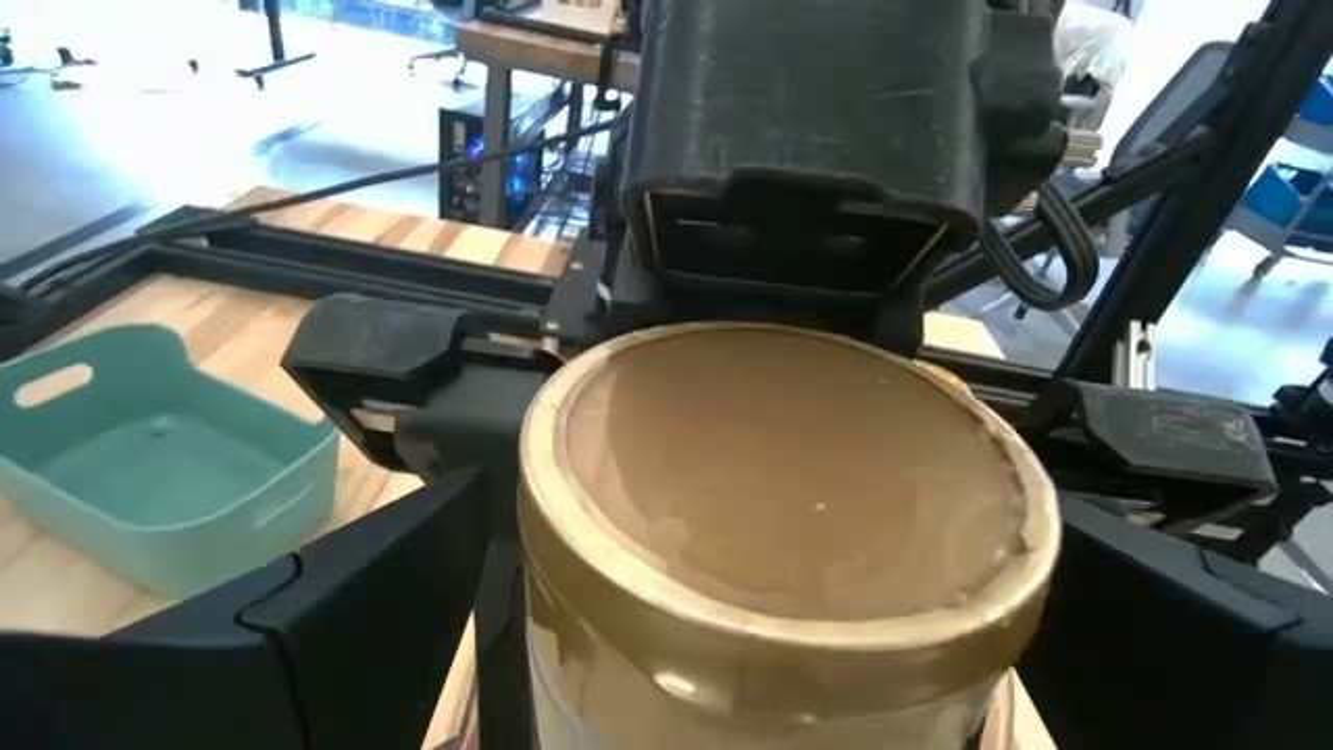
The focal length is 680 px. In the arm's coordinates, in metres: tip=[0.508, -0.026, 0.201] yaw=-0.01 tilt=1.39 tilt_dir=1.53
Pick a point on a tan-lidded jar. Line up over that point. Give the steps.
Tan-lidded jar: pixel (788, 519)
Going straight down, the gripper lands at: (733, 499)
Gap right in the picture: about -0.001 m
Gap up in the picture: about -0.028 m
Picture right, in the arm's axes = (cos(yaw), sin(yaw)) = (cos(-0.01), sin(-0.01)) = (1.000, -0.010)
Picture up, in the arm's axes = (-sin(yaw), cos(yaw)) = (0.010, 1.000)
Move = gap right * picture right + gap up * picture up = -0.001 * (1.000, -0.010) + (-0.028) * (0.010, 1.000) = (-0.001, -0.028) m
Goal = tip + move = (0.508, -0.026) + (-0.001, -0.028) = (0.507, -0.054) m
Length of the move = sqrt((-0.001)^2 + (-0.028)^2) = 0.028 m
Lined up before moving (within 0.02 m)? 0.028 >= 0.02, so no
